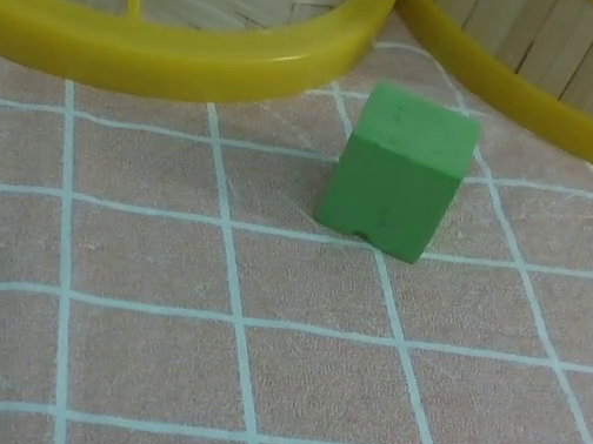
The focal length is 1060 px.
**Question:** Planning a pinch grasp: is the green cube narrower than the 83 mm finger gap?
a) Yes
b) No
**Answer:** a

